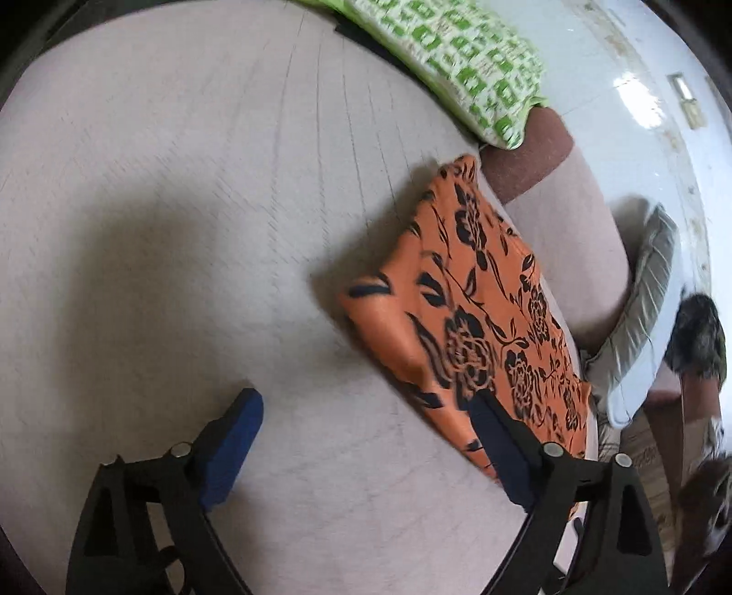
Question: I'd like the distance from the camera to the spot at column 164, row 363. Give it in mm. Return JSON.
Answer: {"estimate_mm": 108}

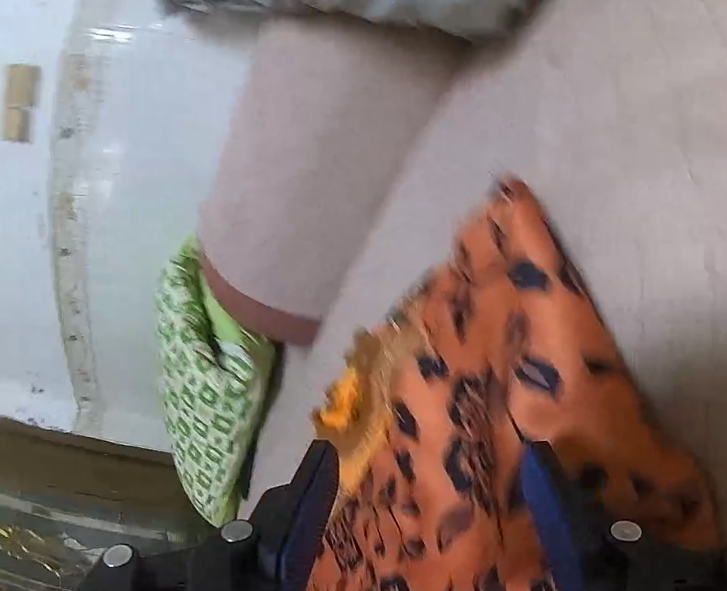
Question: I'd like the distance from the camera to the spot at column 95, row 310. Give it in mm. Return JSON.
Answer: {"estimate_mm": 953}

